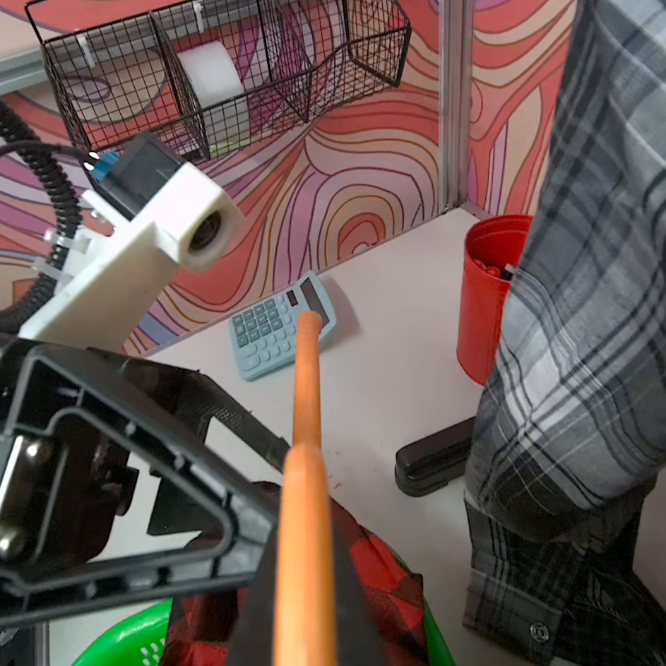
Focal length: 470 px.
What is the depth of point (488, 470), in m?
0.28
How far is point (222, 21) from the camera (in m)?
0.56
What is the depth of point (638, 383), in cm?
16.5
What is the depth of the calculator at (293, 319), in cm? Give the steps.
Actual size ≈ 14.5 cm
Endpoints: (235, 354), (329, 299)
Size in pixels = √((329 - 235)² + (354 - 299)²) = 109 px
Depth = focal length × actual size / size in pixels = 470 × 14.5 / 109 = 62.5 cm
